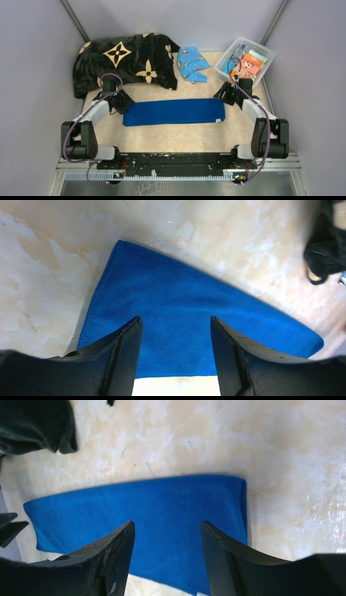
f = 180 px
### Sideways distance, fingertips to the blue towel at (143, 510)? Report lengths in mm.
Something like 38 mm to the left.

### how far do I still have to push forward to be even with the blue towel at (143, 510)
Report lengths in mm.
About 70 mm, forward only.

